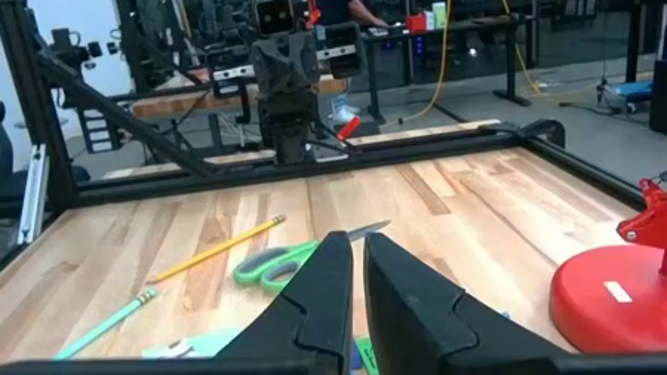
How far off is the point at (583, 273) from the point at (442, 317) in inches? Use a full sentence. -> The distance separating the point at (442, 317) and the point at (583, 273) is roughly 14.6 inches.
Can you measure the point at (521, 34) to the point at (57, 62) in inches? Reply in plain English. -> Straight-line distance, the point at (521, 34) to the point at (57, 62): 183.1 inches.
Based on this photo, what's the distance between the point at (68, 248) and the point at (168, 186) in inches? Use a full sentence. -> The 3D distance between the point at (68, 248) and the point at (168, 186) comes to 7.1 inches.
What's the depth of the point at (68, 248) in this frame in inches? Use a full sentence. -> Relative to the camera, the point at (68, 248) sits at a depth of 23.7 inches.
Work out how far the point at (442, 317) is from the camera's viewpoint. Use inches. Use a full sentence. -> The point at (442, 317) has a depth from the camera of 2.7 inches.
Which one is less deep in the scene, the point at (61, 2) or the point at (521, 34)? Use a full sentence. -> Of the point at (61, 2) and the point at (521, 34), the lower depth value goes to the point at (61, 2).
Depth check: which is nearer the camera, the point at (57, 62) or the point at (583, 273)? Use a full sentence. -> The nearer to the camera, of the point at (57, 62) and the point at (583, 273), is the point at (583, 273).
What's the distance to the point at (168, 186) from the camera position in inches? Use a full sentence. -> In this image, the depth of the point at (168, 186) is roughly 29.3 inches.
